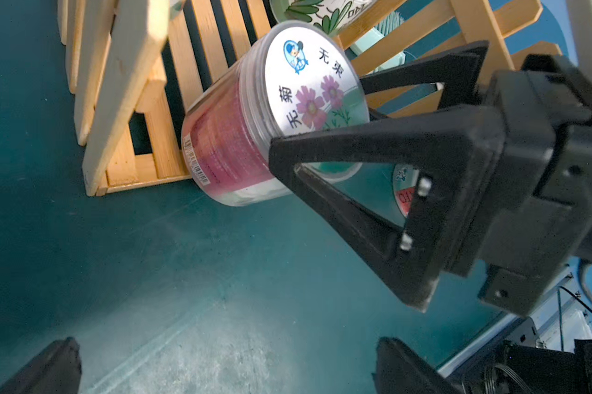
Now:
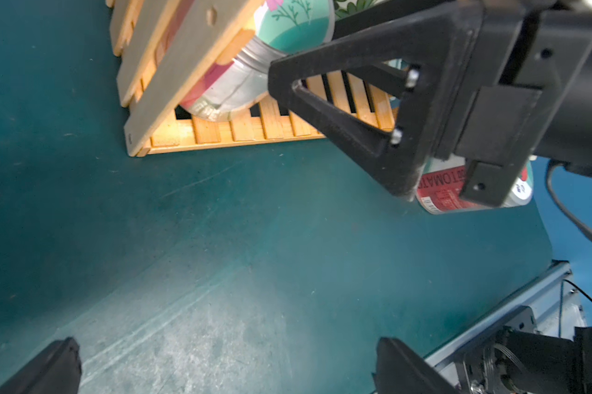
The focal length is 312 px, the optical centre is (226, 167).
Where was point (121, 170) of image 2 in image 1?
[79, 211]
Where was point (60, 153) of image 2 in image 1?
[13, 199]
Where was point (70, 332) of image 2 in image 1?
hidden
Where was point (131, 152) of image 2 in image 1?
[89, 192]
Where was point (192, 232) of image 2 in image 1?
[159, 270]
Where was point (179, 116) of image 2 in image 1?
[138, 151]
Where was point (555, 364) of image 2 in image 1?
[559, 381]
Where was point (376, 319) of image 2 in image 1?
[364, 346]
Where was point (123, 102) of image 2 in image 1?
[80, 140]
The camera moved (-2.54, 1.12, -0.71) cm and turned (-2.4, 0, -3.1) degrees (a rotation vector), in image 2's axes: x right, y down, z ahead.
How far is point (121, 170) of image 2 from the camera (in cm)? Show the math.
In image 1: (79, 211)
Lens distortion: small
Without the rotation = (79, 211) rotated by (2.4, 0, 3.1) degrees = (78, 190)
Disparity in x = 78 - 121 = -43 px
Pixels from centre = 78 - 226 = -148 px
Depth = (focal length * move right - pixels from centre * move ahead) / disparity = (312 * (-2.54) - (-148) * (-0.71)) / (-43) = (-792.48 - 105.08) / (-43) = -897.56 / (-43) = 20.9 cm
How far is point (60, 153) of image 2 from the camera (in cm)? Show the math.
In image 1: (13, 199)
Lens distortion: small
Without the rotation = (13, 199) rotated by (2.4, 0, 3.1) degrees = (12, 174)
Disparity in x = 12 - 60 = -48 px
Pixels from centre = 12 - 226 = -214 px
Depth = (focal length * move right - pixels from centre * move ahead) / disparity = (312 * (-2.54) - (-214) * (-0.71)) / (-48) = (-792.48 - 151.94) / (-48) = -944.42 / (-48) = 19.7 cm
